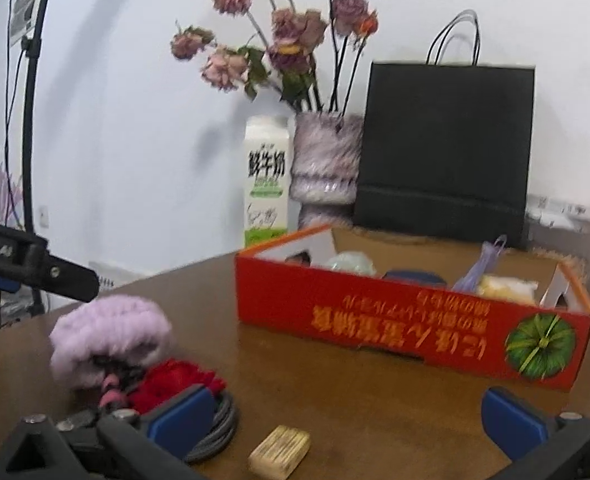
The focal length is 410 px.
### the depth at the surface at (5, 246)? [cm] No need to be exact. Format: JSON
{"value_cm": 15}

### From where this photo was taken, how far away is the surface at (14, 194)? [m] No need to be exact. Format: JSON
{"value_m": 1.63}

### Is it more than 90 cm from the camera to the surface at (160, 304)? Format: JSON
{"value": false}

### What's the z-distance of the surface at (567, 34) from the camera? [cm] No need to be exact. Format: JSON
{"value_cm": 51}

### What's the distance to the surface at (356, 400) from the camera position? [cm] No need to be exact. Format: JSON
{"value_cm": 28}

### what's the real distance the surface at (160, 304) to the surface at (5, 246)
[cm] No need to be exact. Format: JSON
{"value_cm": 33}

